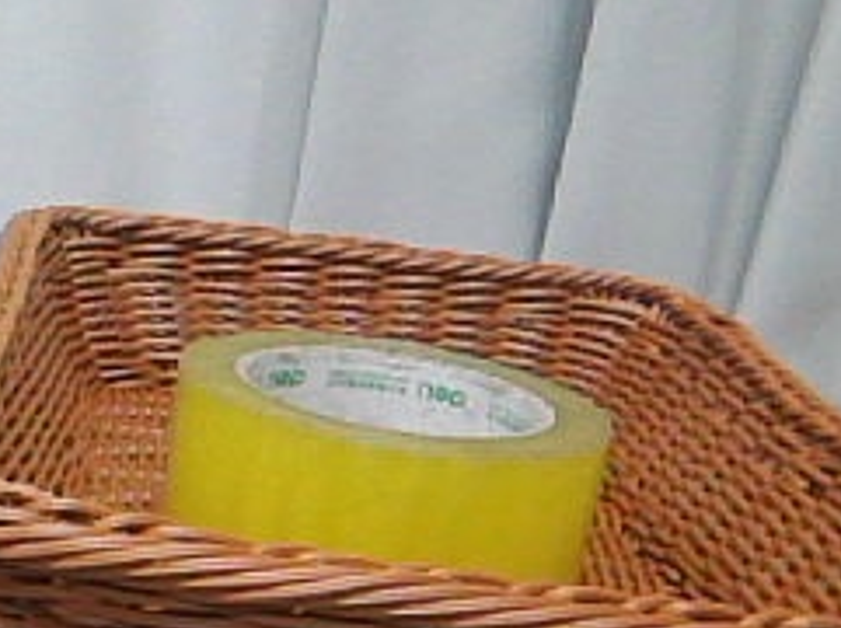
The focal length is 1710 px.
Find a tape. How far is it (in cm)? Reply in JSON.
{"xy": [389, 451], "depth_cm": 38.4}
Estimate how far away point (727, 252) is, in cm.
78.9
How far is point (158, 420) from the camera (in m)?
0.577
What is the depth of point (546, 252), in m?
0.775
